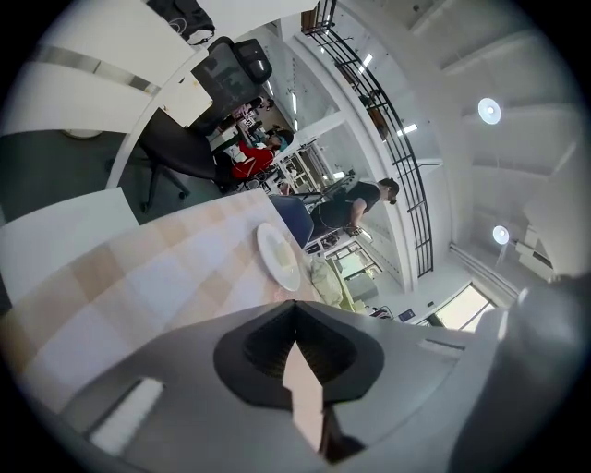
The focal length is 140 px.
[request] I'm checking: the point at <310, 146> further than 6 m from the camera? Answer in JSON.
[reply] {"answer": false}
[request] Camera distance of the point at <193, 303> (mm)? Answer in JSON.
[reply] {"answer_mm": 86}
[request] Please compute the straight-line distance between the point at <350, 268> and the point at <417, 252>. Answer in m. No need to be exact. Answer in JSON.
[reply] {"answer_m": 2.25}
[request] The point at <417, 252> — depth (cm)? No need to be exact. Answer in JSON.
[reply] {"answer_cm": 332}
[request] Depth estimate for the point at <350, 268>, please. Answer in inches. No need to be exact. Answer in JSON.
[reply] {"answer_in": 186}
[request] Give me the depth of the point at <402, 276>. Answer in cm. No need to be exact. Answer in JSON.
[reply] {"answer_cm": 347}
